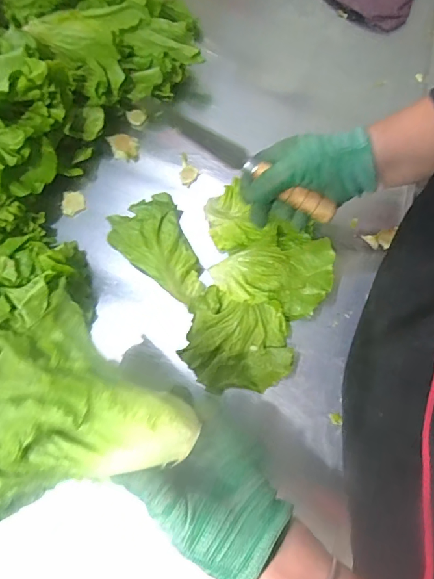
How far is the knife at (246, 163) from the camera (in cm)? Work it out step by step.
Opposite edges: (163, 115), (333, 217)
Real size parallel to the image plane ≈ 18.7 cm
Apparent size = √((333 − 163)² + (217 − 115)²) = 198 px
Focal length ≈ 420 px
Depth = focal length × real size / apparent size = 420 × 18.7 / 198 = 39.7 cm
